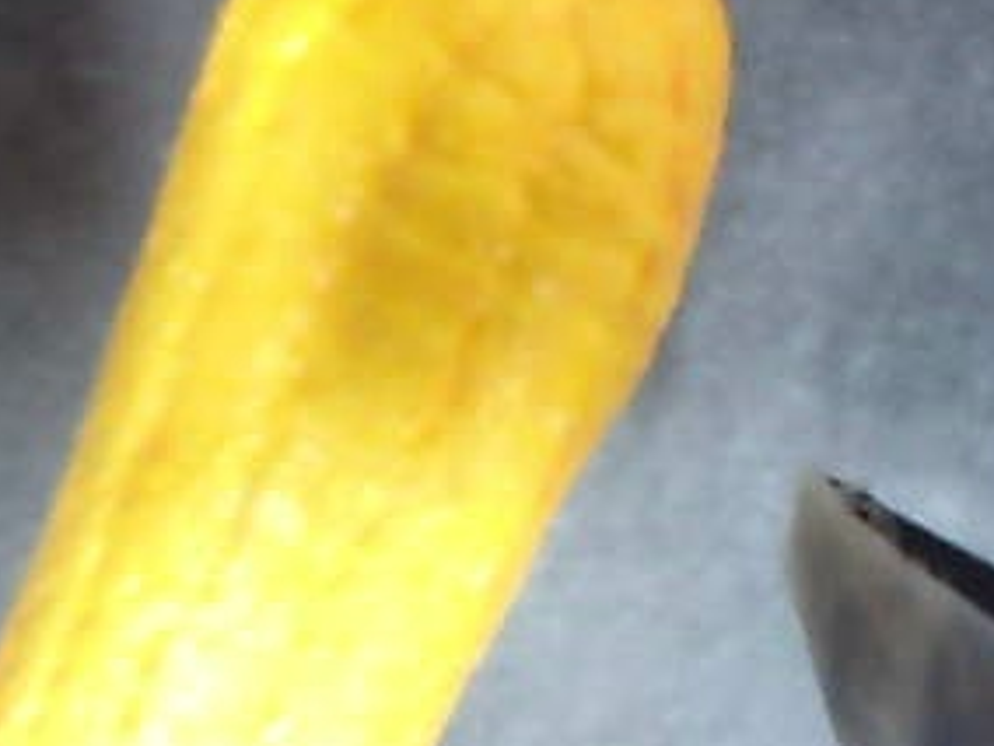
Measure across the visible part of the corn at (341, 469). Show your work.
Real span ≈ 3.7 cm
Opposite edges: (98, 379), (540, 544)
Span in the image = sqrt((540 - 98)^2 + (544 - 379)^2) = 472 px
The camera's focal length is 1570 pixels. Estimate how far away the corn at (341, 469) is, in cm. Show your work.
Distance = focal length * real span / span in the image = 1570 * 3.7 / 472 = 12.3 cm
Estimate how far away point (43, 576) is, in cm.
12.8
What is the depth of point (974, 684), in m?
0.106
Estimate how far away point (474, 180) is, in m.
0.109
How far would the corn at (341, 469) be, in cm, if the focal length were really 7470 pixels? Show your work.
Distance = focal length * real span / span in the image = 7470 * 3.7 / 472 = 58.6 cm
